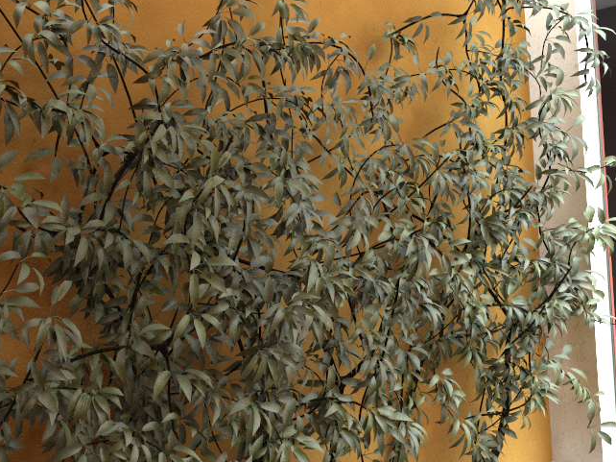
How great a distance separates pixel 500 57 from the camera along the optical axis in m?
3.19

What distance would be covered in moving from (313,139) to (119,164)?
0.75m

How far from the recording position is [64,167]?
240 cm

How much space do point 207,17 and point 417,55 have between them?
0.79 m

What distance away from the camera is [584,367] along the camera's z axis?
3636 millimetres

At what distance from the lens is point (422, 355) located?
10.5 feet

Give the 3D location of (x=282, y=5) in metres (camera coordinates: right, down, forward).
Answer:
(-0.08, -0.69, 2.59)

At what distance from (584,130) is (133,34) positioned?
197 cm

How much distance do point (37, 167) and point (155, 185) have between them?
1.11 feet

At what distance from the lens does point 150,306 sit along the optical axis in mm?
2567

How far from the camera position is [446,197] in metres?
3.08

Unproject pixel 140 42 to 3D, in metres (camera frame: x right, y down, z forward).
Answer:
(-0.51, -0.57, 2.55)

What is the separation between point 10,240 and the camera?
230cm

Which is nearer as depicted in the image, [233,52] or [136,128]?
[136,128]

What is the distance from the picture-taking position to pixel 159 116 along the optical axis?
2233 millimetres

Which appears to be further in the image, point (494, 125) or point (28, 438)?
point (494, 125)

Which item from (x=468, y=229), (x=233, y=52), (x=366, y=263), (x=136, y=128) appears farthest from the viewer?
(x=468, y=229)

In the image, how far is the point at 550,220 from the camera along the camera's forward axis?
371 cm

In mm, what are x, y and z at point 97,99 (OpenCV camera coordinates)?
(-616, -384, 2461)

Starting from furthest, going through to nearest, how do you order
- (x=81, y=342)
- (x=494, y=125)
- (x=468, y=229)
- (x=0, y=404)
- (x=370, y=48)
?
(x=494, y=125), (x=468, y=229), (x=370, y=48), (x=0, y=404), (x=81, y=342)

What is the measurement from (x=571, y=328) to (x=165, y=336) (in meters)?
2.06

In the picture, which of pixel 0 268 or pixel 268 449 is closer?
pixel 0 268

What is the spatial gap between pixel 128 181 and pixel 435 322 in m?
1.17
